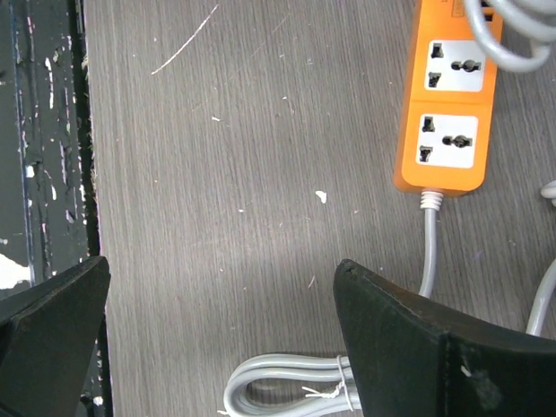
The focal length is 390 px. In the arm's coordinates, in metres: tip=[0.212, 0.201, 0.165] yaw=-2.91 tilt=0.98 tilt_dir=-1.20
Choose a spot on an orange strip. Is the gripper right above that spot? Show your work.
Orange strip: pixel (450, 117)
Where the gripper would land: (263, 261)
Gap right in the picture ≈ 0.125 m
Gap up in the picture ≈ 0.092 m
Picture right, in the arm's axes = (cos(yaw), sin(yaw)) = (cos(-2.91), sin(-2.91)) = (-0.973, -0.230)
Picture up, in the arm's axes = (-sin(yaw), cos(yaw)) = (0.230, -0.973)
Move = gap right * picture right + gap up * picture up = 0.125 * (-0.973, -0.230) + 0.092 * (0.230, -0.973) = (-0.100, -0.118) m
Goal = tip + move = (0.212, 0.201) + (-0.100, -0.118) = (0.112, 0.083) m
Distance to move = sqrt((-0.100)^2 + (-0.118)^2) = 0.155 m
Lined up (within 0.02 m)? 0.155 >= 0.02, so no
